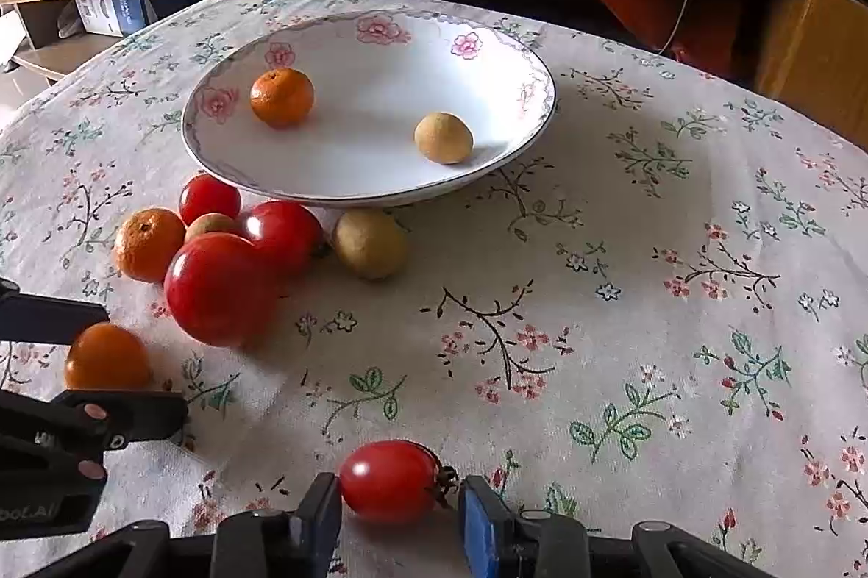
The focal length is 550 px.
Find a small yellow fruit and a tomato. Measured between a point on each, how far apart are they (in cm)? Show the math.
Small yellow fruit: pixel (371, 243), depth ≈ 19.4 cm
Tomato: pixel (219, 283), depth ≈ 17.5 cm
Offset across the image ≈ 5.2 cm
Depth offset = 19.4 - 17.5 = 1.9 cm
Total distance = √(offset across the image² + depth offset²) = √(5.2² + 1.9²) = 5.5 cm
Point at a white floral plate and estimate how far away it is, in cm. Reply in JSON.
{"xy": [379, 70], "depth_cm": 28.0}
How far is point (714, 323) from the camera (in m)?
0.188
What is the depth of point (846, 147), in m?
0.241
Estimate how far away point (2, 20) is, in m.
0.686
